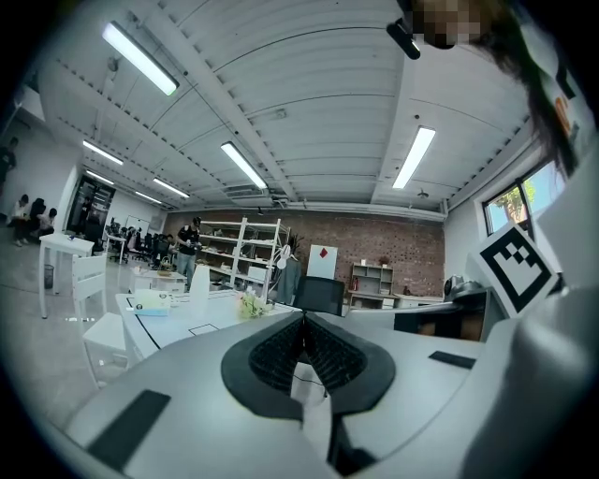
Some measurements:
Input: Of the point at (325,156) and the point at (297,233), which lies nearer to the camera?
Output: point at (325,156)
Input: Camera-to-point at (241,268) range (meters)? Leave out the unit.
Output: 3.46
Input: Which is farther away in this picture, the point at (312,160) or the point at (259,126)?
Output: point at (312,160)
